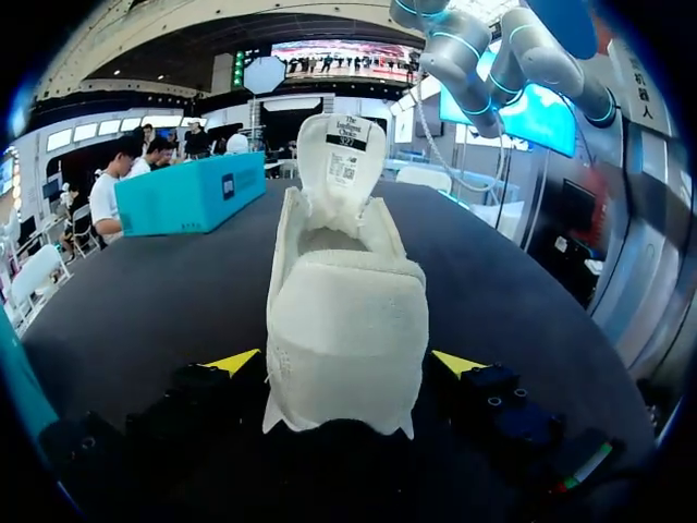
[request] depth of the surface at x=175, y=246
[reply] 0.329 m
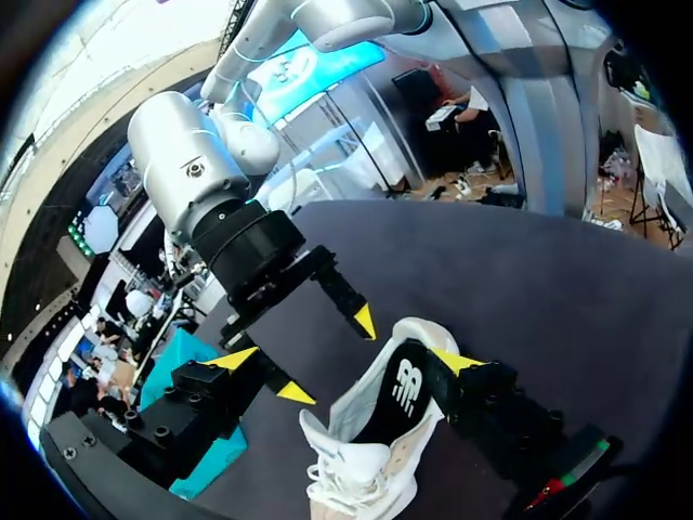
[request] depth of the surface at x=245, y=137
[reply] 0.243 m
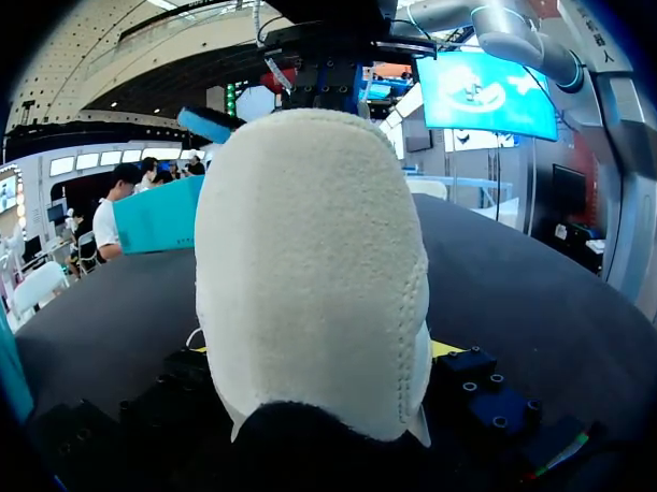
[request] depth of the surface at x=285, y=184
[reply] 0.047 m
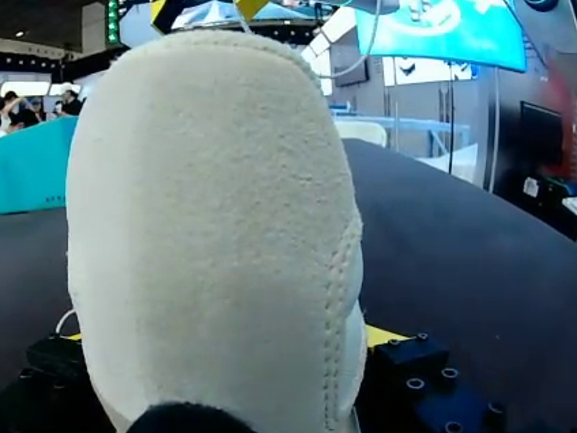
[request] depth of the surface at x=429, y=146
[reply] 2.827 m
